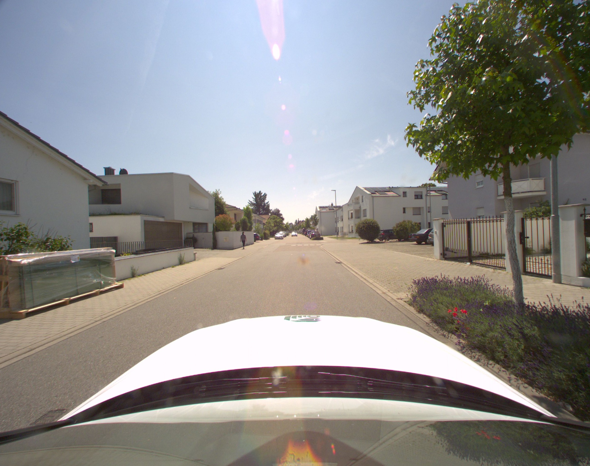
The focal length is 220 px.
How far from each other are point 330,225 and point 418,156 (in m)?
65.7

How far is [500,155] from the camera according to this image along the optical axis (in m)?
3.33

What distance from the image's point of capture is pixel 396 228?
23986mm

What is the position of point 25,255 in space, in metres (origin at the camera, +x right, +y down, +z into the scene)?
(-5.71, 0.49, 4.61)

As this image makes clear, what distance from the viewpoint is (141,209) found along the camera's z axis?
18431 millimetres

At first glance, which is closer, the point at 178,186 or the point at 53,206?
the point at 53,206

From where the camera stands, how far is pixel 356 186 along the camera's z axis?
45018 millimetres

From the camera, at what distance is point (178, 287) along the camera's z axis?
6.79m

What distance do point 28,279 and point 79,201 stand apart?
7.87m

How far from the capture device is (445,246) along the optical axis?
10174 millimetres

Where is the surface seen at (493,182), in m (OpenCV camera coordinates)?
(15.58, -3.92, 17.73)

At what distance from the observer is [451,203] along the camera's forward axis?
22.8m

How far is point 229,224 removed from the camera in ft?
81.8

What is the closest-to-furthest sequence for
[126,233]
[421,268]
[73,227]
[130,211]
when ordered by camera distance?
[421,268] → [73,227] → [126,233] → [130,211]

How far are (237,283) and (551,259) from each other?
8.27 m

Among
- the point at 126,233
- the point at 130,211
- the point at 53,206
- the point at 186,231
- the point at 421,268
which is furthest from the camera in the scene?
the point at 186,231

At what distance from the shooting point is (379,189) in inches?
1674

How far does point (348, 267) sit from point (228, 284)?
16.5 ft

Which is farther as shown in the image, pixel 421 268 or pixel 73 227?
pixel 73 227

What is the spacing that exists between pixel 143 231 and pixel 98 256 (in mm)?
11690

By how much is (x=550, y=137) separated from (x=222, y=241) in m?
22.0

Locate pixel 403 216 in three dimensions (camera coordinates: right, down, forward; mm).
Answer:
(18864, -2744, 40097)
